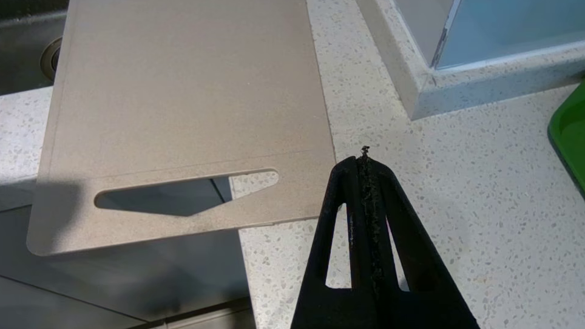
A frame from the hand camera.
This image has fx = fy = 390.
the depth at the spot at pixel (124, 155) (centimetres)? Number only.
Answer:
35.0
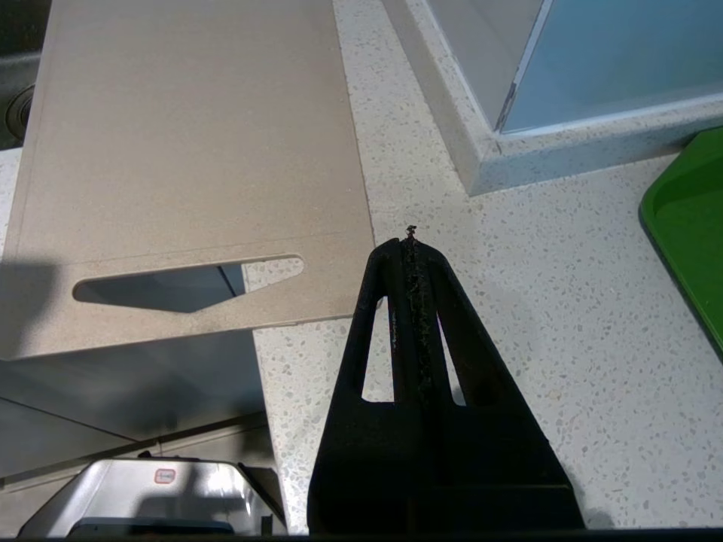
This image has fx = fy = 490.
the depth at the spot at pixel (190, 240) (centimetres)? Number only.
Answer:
33.2
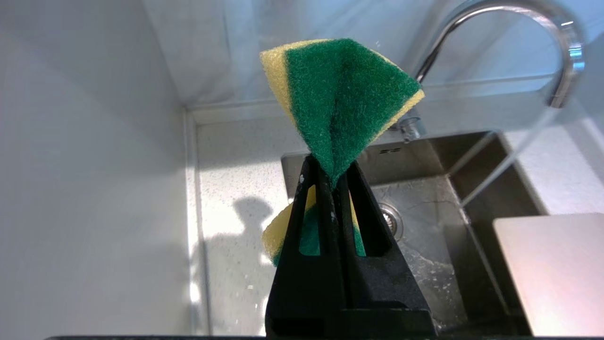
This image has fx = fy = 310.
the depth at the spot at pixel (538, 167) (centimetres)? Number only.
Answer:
66.0
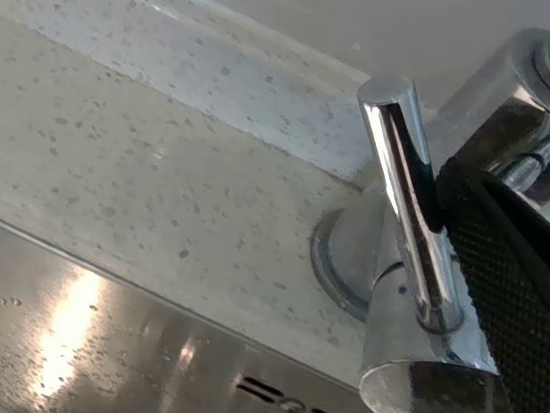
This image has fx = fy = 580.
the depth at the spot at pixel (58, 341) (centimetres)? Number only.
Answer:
24.8
